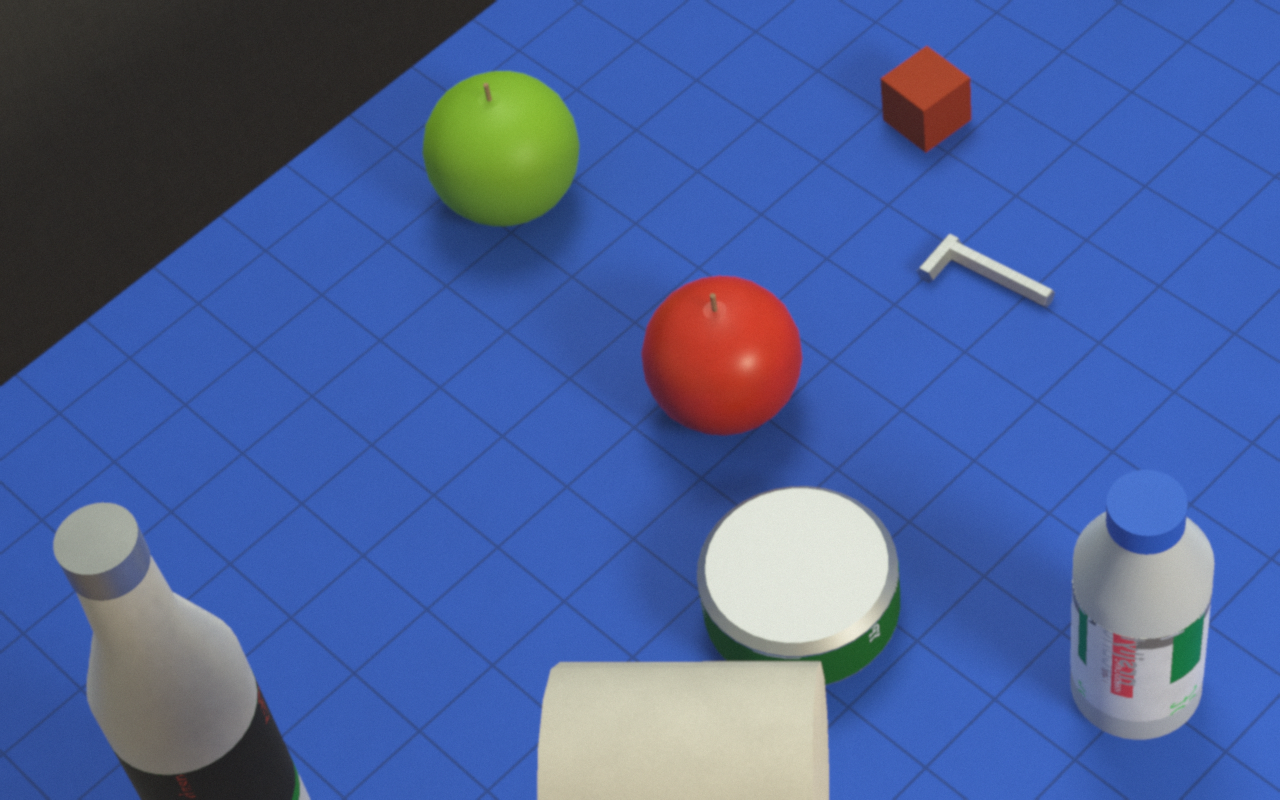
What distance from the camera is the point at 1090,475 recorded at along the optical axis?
1.178 m

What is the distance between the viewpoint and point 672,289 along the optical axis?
1.268 meters

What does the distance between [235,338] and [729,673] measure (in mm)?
563

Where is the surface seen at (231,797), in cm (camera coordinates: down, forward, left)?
(15.3, 103.2, 15.7)

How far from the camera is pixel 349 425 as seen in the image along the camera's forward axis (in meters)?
1.242

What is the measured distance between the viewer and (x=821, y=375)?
4.027ft

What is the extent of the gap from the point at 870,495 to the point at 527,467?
156 millimetres

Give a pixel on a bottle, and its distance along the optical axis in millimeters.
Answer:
(168,674), 975 millimeters

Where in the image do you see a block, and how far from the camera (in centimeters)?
[926, 98], 127.9 centimeters

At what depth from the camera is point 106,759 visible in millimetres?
1150

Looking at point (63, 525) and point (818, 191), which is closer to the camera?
point (63, 525)

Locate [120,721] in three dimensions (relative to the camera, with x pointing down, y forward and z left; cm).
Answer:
(11.8, 98.8, 19.1)

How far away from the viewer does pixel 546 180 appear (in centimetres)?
126.3

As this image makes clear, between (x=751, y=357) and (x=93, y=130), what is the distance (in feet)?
2.383

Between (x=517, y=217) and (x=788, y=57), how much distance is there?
174mm

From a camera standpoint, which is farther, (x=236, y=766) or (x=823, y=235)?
(x=823, y=235)

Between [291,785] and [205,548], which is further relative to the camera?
[205,548]

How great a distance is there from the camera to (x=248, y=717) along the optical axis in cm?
101.5

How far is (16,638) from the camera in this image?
1.193m
